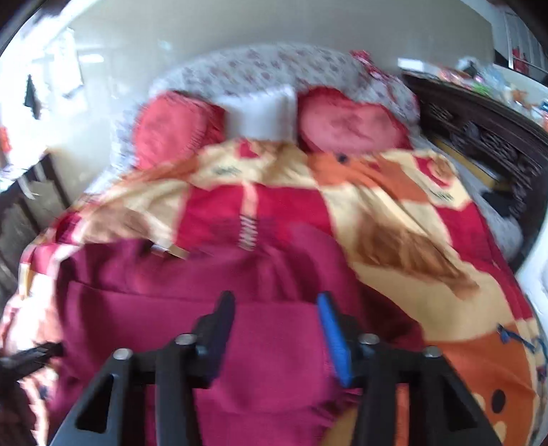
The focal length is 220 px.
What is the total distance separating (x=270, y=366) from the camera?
0.482ft

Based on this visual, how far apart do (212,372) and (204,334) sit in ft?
0.056

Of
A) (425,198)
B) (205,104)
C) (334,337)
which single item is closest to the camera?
(334,337)

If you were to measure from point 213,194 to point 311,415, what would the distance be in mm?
373

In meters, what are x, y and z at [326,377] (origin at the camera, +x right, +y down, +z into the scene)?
(0.039, 0.112, 0.130)

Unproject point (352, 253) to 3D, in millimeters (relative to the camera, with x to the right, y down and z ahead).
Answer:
(108, 40, 286)

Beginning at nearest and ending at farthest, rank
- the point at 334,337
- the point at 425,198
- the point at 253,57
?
the point at 334,337, the point at 425,198, the point at 253,57

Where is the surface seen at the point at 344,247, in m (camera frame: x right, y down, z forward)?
(0.097, 0.032, 0.293)

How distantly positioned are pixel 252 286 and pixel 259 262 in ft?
0.107

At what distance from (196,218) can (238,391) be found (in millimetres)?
297

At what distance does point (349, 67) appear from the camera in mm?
688

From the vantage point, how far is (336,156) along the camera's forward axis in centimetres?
47.6

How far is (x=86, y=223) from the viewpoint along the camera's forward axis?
34.1 centimetres

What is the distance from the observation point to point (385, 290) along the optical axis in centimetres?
21.0

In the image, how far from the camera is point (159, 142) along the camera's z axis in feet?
2.016

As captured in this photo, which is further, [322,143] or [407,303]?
[322,143]

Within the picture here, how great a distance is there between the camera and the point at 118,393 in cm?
3.9

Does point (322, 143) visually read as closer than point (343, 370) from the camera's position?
No

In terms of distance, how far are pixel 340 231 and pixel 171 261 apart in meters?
0.232

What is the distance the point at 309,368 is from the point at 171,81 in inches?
38.61

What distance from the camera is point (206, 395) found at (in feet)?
0.454

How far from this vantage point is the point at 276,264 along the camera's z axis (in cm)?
21.9

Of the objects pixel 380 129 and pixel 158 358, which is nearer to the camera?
pixel 158 358
